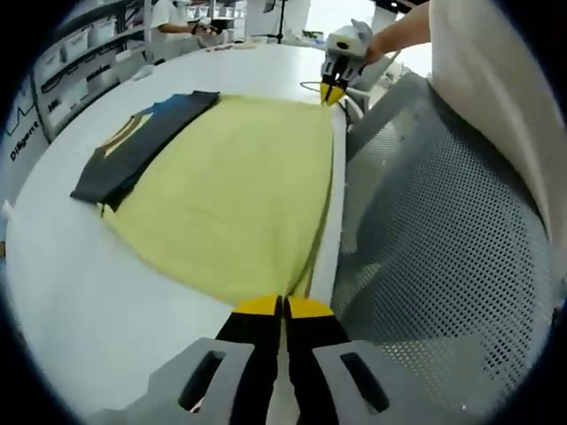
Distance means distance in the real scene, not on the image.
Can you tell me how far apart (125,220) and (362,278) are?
257 millimetres

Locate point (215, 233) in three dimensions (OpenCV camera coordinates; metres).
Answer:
(-0.063, 0.019, 0.157)

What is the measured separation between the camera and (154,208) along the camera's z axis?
17.0cm

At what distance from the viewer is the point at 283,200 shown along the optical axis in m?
0.19

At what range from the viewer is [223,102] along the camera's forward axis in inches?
12.68

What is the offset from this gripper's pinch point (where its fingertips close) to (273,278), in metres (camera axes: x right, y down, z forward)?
(-0.008, -0.001, 0.011)

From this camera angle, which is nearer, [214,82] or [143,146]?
[143,146]

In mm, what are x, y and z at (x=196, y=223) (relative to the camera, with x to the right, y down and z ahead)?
(-85, 11, 161)

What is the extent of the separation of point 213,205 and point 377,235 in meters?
0.16

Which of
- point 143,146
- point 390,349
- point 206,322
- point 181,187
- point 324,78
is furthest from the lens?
point 324,78

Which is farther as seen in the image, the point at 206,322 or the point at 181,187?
the point at 181,187

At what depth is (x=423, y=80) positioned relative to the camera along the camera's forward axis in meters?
0.16

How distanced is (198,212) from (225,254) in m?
0.05

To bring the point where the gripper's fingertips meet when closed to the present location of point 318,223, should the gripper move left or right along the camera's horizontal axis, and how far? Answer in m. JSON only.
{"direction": "right", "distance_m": 0.034}

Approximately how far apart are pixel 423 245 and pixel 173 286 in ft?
0.68

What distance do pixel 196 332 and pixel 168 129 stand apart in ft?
0.98

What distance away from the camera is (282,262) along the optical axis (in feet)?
0.47

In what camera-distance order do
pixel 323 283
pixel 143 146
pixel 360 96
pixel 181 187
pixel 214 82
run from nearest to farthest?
pixel 323 283, pixel 181 187, pixel 143 146, pixel 214 82, pixel 360 96

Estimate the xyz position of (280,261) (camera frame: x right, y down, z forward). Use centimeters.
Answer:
(-0.6, 3.9, 14.5)

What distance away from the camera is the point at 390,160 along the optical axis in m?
0.20

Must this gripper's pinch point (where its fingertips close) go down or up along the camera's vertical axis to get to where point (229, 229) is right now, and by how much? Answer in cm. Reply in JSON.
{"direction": "up", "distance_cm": 3.5}

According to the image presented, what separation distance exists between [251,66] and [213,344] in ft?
2.55

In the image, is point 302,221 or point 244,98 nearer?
point 302,221

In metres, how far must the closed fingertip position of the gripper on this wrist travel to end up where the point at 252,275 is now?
0.03

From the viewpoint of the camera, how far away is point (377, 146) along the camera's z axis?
0.763ft

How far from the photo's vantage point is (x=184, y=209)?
0.560 feet

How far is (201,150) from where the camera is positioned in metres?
0.23
